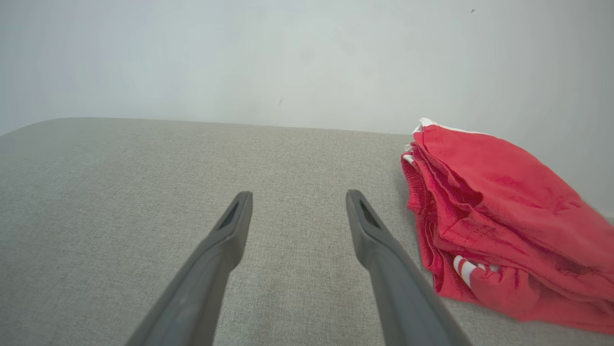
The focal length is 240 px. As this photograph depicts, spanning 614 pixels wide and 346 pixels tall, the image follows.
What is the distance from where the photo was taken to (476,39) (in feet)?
1.484

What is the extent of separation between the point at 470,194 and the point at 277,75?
1.633ft

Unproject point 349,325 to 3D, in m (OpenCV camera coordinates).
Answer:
(0.031, 0.097, 0.168)

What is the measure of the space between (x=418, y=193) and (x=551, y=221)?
94mm

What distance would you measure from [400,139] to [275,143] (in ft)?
0.706

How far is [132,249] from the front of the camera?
208 millimetres

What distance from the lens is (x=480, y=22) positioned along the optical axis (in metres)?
0.435

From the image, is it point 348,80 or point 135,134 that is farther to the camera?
point 348,80

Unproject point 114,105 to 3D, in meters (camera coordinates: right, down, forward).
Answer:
(-0.530, -0.236, 0.628)

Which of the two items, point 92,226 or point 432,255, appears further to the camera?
point 92,226

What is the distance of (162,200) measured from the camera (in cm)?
25.4

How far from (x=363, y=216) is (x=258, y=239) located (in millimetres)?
144

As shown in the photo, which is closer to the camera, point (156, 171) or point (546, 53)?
point (156, 171)

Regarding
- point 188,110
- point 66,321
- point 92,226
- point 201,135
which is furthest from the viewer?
point 188,110

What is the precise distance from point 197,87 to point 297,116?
0.845 feet

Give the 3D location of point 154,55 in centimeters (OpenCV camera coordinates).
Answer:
(-36.4, -32.1, 54.5)

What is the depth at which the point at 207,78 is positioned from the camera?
22.16 inches

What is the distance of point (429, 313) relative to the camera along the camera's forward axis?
2.31 inches

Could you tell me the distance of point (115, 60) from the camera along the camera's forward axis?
0.560 meters

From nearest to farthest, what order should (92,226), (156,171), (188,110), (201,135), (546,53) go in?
1. (92,226)
2. (156,171)
3. (201,135)
4. (546,53)
5. (188,110)

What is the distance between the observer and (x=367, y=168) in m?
0.309

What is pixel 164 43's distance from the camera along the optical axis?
527mm

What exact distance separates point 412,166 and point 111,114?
0.800m
